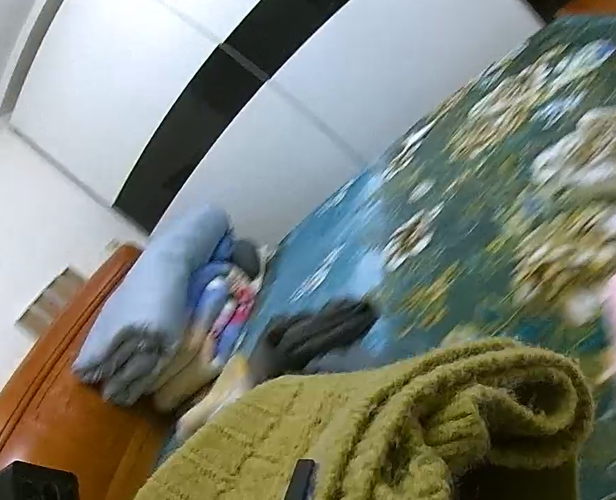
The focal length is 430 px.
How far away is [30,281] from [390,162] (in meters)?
1.595

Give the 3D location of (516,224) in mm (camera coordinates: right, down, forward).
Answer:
(293, -48, 563)

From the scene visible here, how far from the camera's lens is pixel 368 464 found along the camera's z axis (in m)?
0.076

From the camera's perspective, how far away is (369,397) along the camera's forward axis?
0.091 m

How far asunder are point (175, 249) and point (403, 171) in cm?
79.5

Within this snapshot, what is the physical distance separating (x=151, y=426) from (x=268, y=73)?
1.556 m

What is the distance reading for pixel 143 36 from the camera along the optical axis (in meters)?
1.818

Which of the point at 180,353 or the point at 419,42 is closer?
the point at 180,353

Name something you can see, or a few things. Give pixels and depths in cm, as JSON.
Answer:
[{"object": "wooden headboard", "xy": [32, 417], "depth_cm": 115.3}]

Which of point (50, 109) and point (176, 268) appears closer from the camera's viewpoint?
point (176, 268)

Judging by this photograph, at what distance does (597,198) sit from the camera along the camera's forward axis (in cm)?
44.6

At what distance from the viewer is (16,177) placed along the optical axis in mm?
1973

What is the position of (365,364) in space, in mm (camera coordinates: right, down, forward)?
(80, 160, 582)

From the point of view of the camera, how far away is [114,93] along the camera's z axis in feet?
6.462

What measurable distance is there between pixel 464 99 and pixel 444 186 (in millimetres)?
597

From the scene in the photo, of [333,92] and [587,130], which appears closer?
[587,130]

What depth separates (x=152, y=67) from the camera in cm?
189.2

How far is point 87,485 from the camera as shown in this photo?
3.600ft
